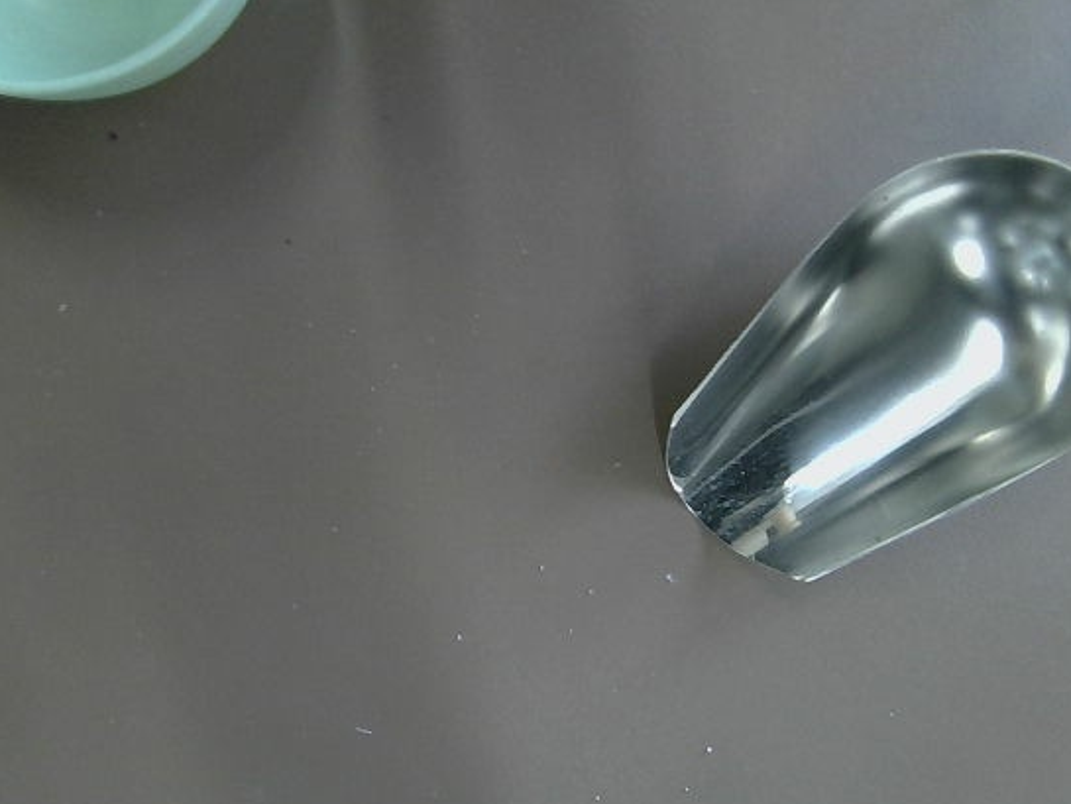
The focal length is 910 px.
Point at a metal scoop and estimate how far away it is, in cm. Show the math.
Position in the image: (922, 376)
Endpoints: (863, 203), (1003, 485)
Size in the image = sqrt((1003 - 863)**2 + (485 - 203)**2) = 315 px
Physical size ~ 9.9 cm
Depth = focal length * physical size / size in the image = 910 * 9.9 / 315 = 28.6 cm
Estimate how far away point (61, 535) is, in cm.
30.7
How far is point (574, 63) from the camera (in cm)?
29.2
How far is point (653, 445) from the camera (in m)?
0.305
